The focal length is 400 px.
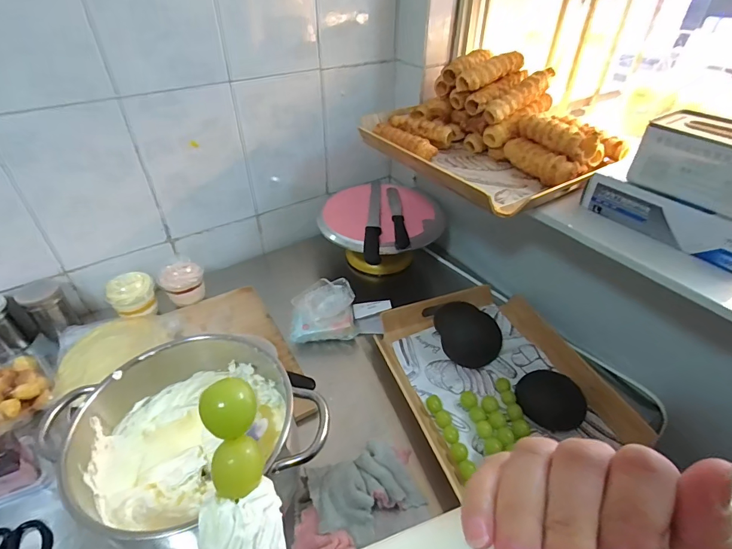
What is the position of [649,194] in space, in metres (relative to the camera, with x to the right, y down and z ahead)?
(0.392, -0.110, 0.552)

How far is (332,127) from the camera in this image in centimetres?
95.5

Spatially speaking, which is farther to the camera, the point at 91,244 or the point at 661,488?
the point at 91,244

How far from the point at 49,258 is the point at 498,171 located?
862 millimetres

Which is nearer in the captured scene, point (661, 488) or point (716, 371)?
point (661, 488)

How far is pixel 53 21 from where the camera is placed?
603mm

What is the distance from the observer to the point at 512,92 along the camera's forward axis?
2.349 feet

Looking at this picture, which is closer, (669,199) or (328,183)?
(669,199)

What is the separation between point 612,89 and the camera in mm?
1140

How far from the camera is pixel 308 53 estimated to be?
2.744 feet

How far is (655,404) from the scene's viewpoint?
2.263 feet

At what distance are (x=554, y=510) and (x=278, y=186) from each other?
3.000ft

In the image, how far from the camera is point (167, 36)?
682mm

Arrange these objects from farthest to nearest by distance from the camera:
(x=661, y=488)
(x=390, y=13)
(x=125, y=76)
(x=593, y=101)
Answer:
(x=593, y=101) > (x=390, y=13) > (x=125, y=76) > (x=661, y=488)

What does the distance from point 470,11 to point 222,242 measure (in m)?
0.742

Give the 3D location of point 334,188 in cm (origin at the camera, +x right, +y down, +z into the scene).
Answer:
(-8.3, -22.8, 105.5)

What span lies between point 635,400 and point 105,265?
3.493 ft

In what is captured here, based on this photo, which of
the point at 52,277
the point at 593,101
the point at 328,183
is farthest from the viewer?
the point at 593,101

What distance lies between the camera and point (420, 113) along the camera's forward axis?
87.0 centimetres

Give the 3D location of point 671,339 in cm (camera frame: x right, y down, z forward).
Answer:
(48.2, 10.3, 63.1)

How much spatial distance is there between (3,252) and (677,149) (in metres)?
1.079

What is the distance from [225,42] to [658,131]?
71.8 centimetres

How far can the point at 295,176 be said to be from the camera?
0.976 metres
